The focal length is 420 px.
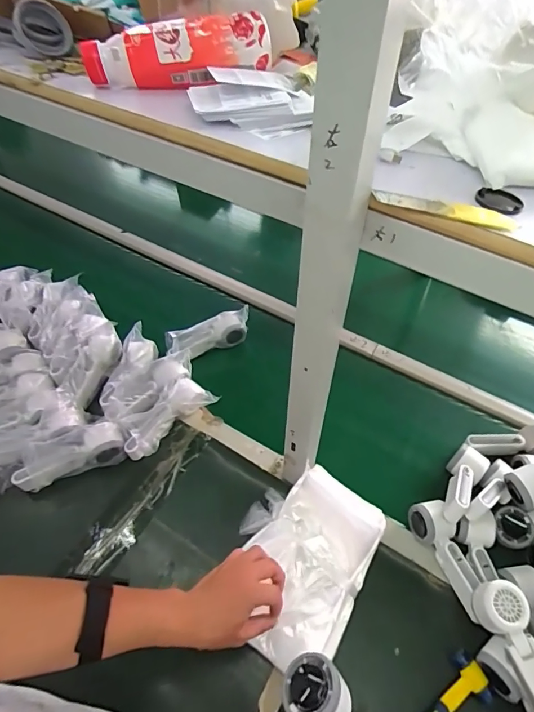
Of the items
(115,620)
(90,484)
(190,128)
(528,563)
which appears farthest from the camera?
(90,484)

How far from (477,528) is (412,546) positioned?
0.343 ft

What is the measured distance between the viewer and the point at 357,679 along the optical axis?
0.588 meters

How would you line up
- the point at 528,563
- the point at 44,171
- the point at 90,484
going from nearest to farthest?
the point at 528,563, the point at 90,484, the point at 44,171

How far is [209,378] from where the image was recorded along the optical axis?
3.406ft

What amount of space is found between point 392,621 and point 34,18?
3.025ft

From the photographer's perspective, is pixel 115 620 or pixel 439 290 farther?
pixel 439 290

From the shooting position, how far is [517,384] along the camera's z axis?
0.988 m

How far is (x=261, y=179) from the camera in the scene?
37.9 cm

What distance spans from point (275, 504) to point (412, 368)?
0.440m

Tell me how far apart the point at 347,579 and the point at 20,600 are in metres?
0.398

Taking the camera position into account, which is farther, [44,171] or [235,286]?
[44,171]

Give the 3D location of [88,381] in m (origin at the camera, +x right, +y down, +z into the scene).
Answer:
(-0.334, 0.044, 0.824)

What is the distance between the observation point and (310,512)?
64.6cm

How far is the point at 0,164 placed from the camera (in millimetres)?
1777

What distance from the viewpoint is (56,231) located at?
4.142 ft

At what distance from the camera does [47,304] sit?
36.64 inches

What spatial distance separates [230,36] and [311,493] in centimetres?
60.8

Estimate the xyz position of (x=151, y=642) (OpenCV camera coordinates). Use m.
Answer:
(-0.117, 0.297, 0.467)

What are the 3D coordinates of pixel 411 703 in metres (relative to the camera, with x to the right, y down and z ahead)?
(0.189, 0.447, 0.559)

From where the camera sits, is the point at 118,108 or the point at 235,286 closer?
the point at 118,108

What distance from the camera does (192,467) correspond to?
0.749 m

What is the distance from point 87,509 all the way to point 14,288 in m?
0.519
